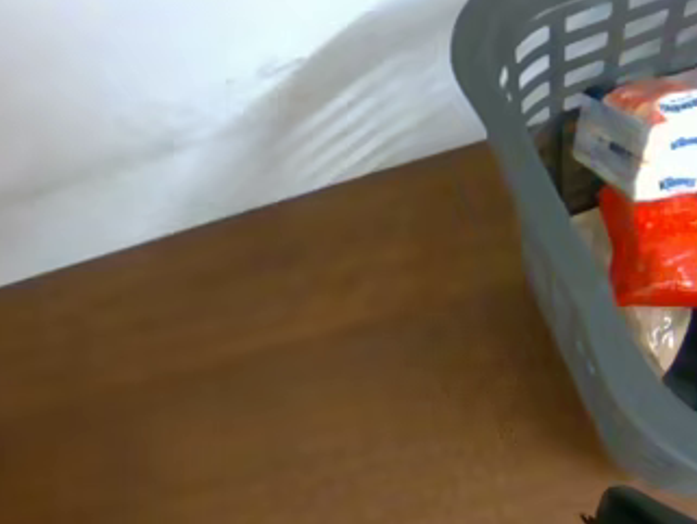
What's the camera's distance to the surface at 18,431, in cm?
64.7 cm.

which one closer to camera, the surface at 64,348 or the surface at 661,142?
The surface at 661,142.

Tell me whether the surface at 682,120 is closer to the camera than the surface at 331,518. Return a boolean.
True

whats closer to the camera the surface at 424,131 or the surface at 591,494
The surface at 591,494.

